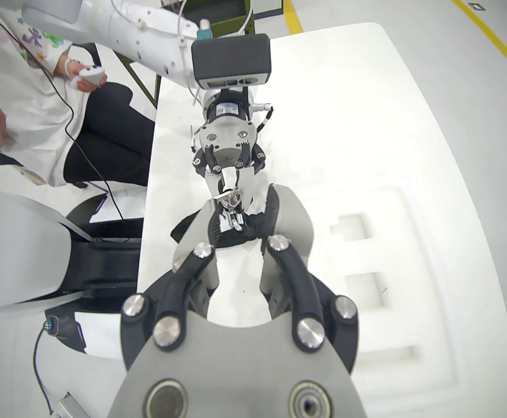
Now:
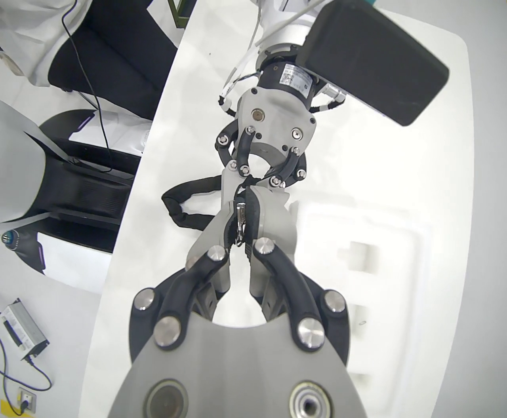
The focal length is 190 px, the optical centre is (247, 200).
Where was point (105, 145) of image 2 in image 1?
[120, 217]
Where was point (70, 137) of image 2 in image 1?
[91, 220]
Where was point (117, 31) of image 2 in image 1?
[110, 126]
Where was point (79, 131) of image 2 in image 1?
[96, 213]
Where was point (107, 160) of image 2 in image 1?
[124, 231]
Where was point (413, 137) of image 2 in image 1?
[363, 114]
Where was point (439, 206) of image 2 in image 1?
[414, 159]
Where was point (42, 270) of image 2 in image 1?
[83, 349]
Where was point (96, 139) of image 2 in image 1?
[111, 215]
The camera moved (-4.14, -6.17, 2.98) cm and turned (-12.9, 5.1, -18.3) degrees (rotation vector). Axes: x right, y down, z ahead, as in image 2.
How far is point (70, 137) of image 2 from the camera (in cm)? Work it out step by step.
Same point in image 1: (91, 220)
Lens distortion: too large to triangulate
Depth by eye ≈ 58.2 cm
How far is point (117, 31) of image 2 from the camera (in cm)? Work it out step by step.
Same point in image 1: (110, 126)
Lens distortion: too large to triangulate
Depth by eye ≈ 47.3 cm
